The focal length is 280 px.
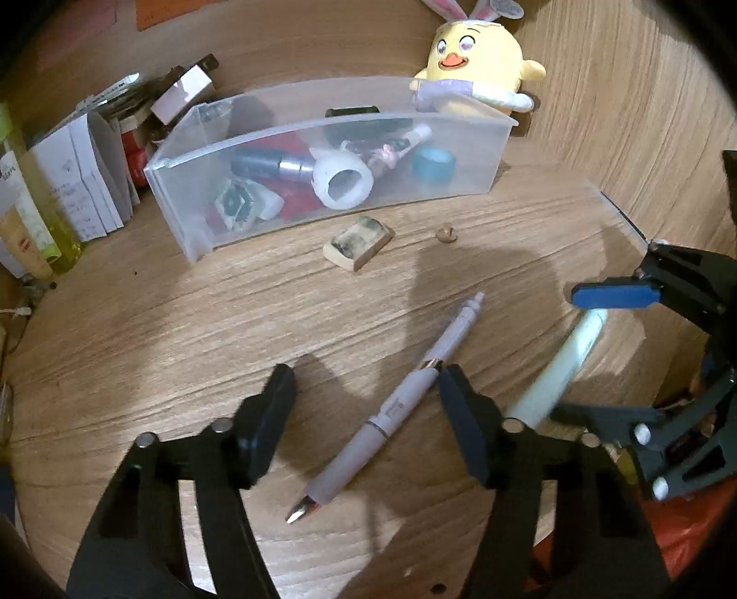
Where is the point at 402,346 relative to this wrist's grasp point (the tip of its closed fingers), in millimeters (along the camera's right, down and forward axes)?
(17, -11, 7)

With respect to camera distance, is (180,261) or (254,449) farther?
(180,261)

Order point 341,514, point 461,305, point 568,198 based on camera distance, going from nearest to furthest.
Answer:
point 341,514, point 461,305, point 568,198

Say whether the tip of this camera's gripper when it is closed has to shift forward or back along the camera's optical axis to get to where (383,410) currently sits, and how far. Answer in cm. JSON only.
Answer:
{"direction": "back", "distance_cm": 2.3}

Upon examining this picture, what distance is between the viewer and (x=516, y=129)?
354mm

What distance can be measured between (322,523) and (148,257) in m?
0.22

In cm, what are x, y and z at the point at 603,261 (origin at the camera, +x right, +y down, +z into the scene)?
(20.5, -3.2, 18.3)

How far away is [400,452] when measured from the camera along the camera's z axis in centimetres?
10.6

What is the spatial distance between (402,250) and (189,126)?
0.21m

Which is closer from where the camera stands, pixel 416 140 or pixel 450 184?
pixel 416 140

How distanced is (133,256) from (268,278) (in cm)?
14.0

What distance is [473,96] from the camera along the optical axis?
0.26 meters

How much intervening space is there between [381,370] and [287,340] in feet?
0.16

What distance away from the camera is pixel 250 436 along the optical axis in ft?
0.23

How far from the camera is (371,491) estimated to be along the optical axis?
0.10m

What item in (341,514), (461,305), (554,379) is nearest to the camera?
(341,514)

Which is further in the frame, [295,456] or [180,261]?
[180,261]

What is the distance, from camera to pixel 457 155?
18.3cm

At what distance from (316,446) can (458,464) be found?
0.06 m

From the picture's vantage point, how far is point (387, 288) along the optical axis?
15.9 centimetres

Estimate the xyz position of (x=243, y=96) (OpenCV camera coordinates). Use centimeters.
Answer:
(-12.3, -19.9, 20.8)

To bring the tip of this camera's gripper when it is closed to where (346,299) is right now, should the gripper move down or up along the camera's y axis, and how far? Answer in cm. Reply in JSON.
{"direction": "up", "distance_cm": 3.4}

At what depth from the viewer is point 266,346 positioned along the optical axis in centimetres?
13.5

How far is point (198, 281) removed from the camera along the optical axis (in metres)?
0.16

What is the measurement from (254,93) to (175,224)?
171 millimetres

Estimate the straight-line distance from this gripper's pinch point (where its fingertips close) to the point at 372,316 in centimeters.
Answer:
3.1

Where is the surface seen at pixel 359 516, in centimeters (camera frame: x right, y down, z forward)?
(-0.4, 8.7, 8.9)
